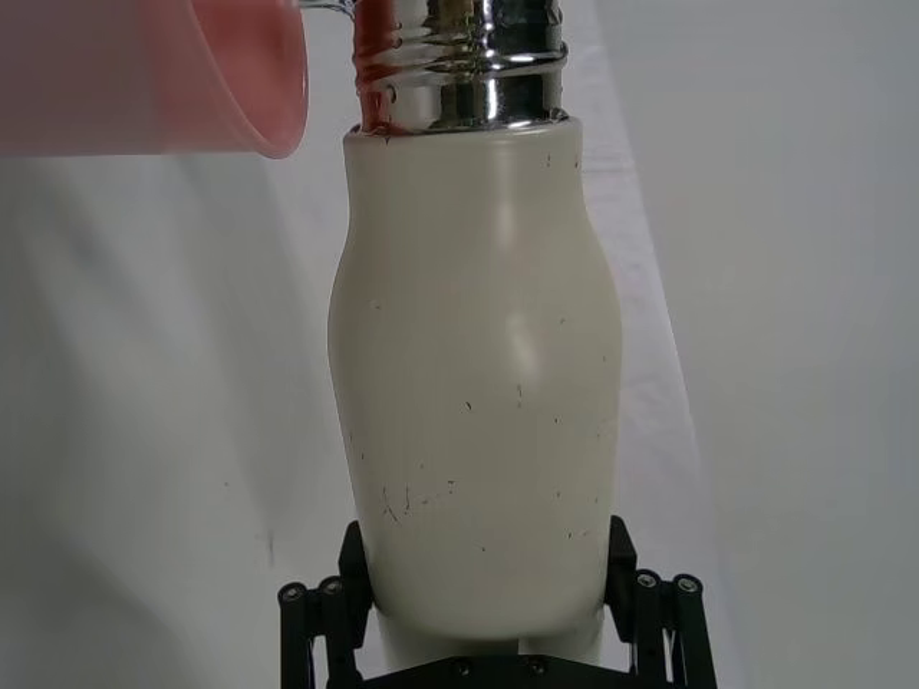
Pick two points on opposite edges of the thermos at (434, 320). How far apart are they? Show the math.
Actual size ≈ 5.9 cm
Endpoints: (329, 320), (619, 320)
Size in pixels = 619 - 329 = 290 px
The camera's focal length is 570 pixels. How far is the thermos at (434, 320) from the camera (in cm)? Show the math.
Depth = focal length × actual size / size in pixels = 570 × 5.9 / 290 = 11.6 cm
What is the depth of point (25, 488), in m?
0.144
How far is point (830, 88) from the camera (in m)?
0.606
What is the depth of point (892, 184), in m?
0.583
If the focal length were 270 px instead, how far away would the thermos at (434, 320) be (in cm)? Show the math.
Depth = focal length × actual size / size in pixels = 270 × 5.9 / 290 = 5.5 cm
